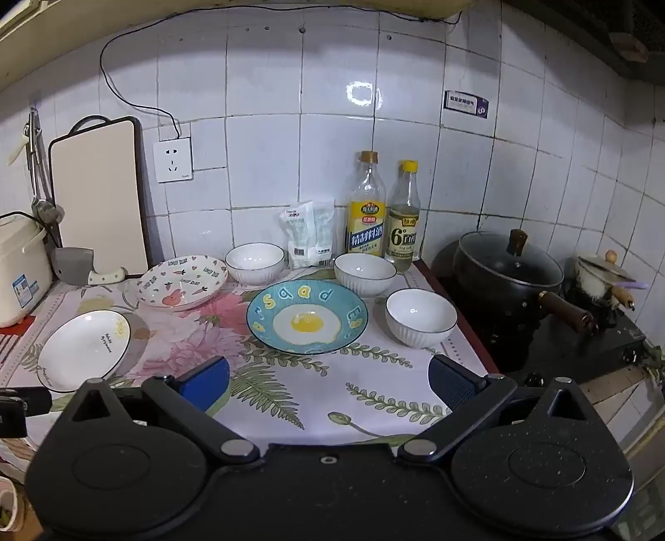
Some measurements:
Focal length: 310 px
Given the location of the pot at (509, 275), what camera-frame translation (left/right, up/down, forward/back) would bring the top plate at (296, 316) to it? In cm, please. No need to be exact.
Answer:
40 to the right, 7 up, 2 back
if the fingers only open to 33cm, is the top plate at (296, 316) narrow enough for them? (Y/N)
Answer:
Y.
